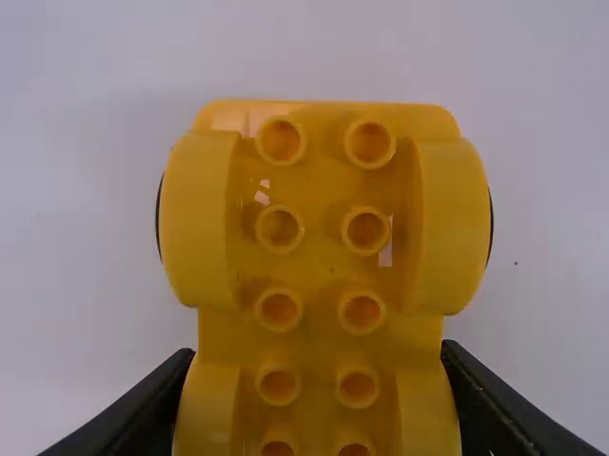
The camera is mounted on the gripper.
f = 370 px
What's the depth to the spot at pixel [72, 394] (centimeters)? Roughly 14.5cm.
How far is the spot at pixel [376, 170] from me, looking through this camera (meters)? Its depth is about 0.069m.
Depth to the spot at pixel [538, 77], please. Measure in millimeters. 108mm or so.
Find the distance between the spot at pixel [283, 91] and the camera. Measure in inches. Roughly 4.6in from the viewpoint.
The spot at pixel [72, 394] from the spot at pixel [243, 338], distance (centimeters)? Somewhere around 11.6cm.
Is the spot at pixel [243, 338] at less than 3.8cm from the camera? no
